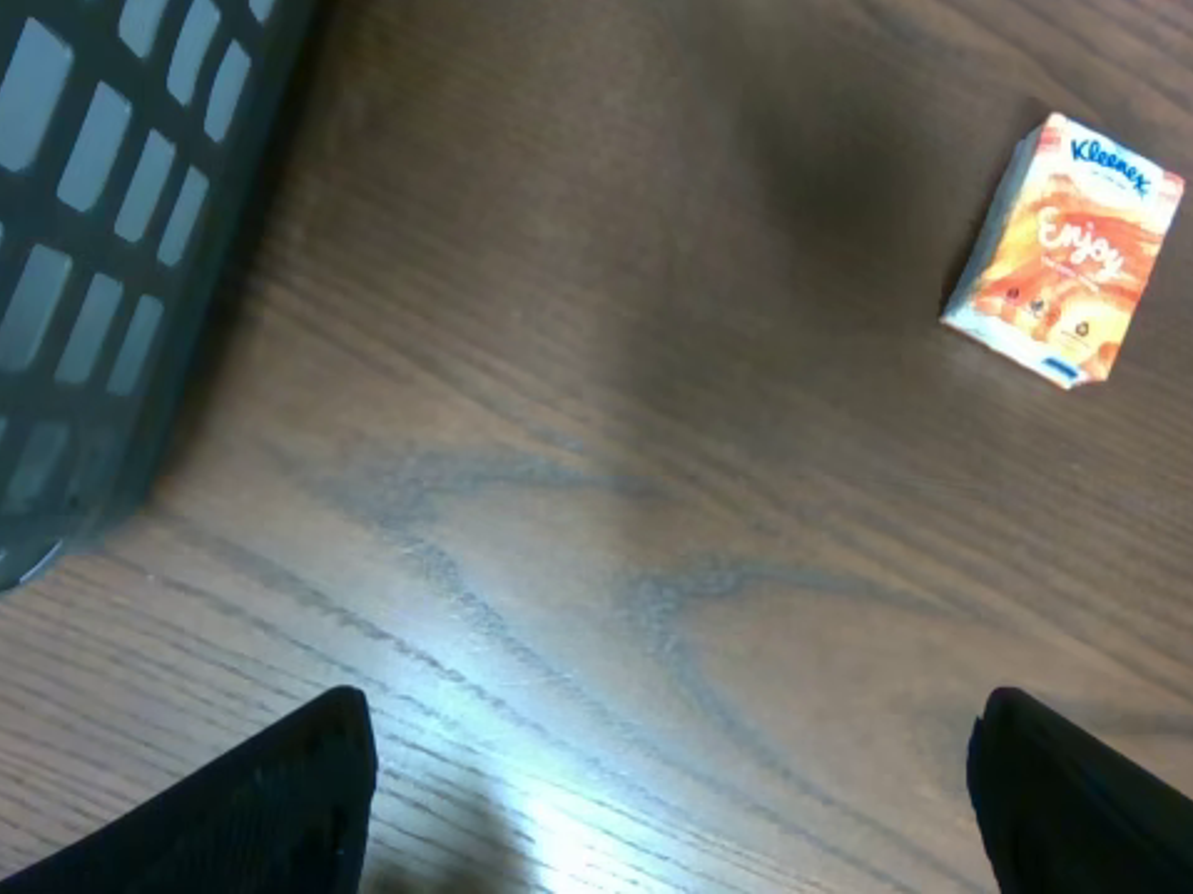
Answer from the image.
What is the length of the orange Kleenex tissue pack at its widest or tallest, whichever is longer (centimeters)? 7.5
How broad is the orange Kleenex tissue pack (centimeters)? 5.2
